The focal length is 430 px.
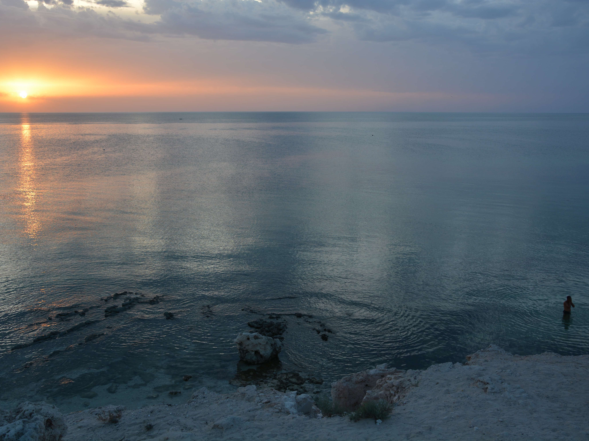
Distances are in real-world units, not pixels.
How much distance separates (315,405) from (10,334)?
943cm

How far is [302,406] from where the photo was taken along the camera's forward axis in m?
8.62

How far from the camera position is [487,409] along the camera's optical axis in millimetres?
8035

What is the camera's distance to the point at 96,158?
54.6 meters

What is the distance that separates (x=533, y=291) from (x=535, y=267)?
2586 mm

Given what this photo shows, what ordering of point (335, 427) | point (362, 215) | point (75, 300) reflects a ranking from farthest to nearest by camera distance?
1. point (362, 215)
2. point (75, 300)
3. point (335, 427)

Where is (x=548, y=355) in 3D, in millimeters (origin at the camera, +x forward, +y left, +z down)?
(11253, -6652, 3541)

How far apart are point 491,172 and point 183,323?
38637 mm

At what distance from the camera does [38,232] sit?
21.7m

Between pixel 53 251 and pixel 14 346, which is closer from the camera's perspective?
pixel 14 346

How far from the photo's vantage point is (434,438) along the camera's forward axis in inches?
282

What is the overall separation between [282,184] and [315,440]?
99.7 ft

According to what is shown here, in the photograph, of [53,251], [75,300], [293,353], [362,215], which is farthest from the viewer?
[362,215]

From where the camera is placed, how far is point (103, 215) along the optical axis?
25369mm

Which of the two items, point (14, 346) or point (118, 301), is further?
point (118, 301)

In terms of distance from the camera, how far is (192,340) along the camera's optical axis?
491 inches

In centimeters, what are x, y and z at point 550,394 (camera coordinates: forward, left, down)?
(855, -508, 347)

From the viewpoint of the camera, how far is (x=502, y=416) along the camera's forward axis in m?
7.72

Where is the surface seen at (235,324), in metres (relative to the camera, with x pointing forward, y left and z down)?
(13.30, 1.82, 3.25)

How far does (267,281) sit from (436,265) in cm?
712

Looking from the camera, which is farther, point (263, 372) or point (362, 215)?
point (362, 215)

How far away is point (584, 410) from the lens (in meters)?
7.93

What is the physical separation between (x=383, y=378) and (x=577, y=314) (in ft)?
26.6
